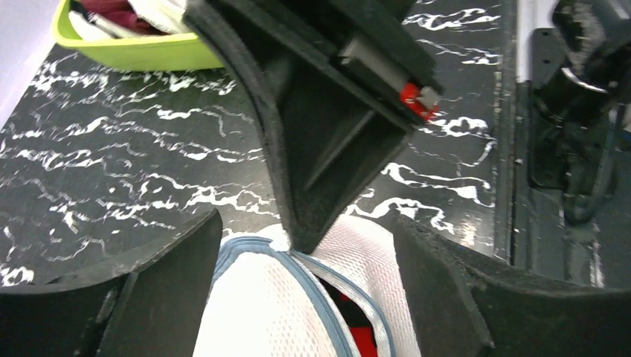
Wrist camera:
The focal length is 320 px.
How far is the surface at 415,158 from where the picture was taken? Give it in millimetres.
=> 345 millimetres.
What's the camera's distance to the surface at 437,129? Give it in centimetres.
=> 35.2 centimetres.
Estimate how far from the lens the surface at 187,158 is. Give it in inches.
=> 15.9 inches.
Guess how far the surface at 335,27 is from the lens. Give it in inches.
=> 4.5 inches.
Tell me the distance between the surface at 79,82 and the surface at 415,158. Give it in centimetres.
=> 52.2 centimetres.
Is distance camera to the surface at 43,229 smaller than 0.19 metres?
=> No.
